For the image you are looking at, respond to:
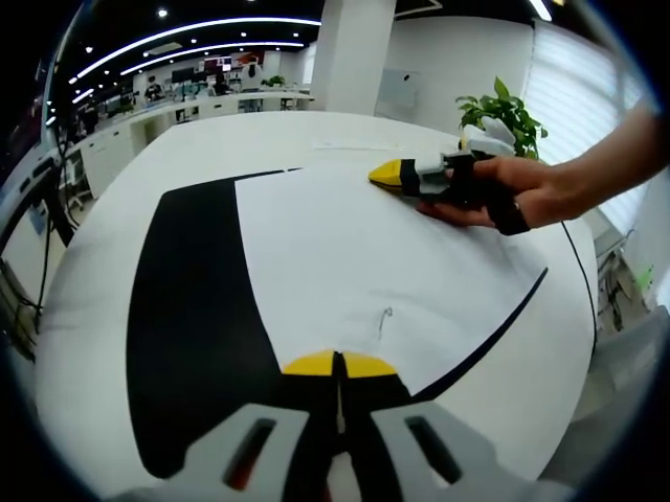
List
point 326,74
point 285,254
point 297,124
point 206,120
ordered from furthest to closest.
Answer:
point 326,74 > point 206,120 > point 297,124 > point 285,254

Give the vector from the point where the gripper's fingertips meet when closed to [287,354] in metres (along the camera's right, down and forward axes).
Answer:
(-0.033, 0.002, 0.003)

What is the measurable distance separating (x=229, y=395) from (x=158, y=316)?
81mm

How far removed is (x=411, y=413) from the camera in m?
0.056

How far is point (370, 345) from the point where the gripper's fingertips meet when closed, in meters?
0.021

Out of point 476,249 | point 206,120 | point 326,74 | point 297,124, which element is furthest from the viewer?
point 326,74

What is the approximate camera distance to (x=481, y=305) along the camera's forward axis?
0.156 meters

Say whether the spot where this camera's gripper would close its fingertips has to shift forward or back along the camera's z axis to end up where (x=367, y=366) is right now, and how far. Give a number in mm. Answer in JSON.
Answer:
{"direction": "back", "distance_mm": 23}

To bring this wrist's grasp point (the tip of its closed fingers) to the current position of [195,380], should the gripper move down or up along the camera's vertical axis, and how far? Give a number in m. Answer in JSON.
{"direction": "down", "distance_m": 0.018}

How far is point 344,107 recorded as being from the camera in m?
2.412

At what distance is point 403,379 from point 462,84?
121.56 inches

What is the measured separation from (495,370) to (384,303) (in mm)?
109

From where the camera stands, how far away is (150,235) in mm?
172

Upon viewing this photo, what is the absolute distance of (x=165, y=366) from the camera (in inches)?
3.68

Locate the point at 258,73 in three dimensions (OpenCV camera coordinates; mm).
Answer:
(-1531, -3415, 3018)

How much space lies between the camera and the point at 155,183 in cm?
25.4

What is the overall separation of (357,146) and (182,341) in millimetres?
472

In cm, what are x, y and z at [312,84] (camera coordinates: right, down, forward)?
(-34.5, -229.2, 238.5)

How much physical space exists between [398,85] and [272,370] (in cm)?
367.6

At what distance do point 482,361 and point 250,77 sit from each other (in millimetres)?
4782

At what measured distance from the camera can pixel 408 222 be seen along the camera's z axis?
0.234 meters

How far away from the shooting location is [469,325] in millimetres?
142

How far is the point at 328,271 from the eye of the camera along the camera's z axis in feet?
0.560

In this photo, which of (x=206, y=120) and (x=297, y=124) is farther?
(x=206, y=120)

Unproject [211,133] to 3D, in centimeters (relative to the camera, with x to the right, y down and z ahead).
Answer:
(-35.1, -32.9, 48.0)

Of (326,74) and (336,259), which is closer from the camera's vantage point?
(336,259)

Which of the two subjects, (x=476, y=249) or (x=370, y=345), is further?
(x=476, y=249)
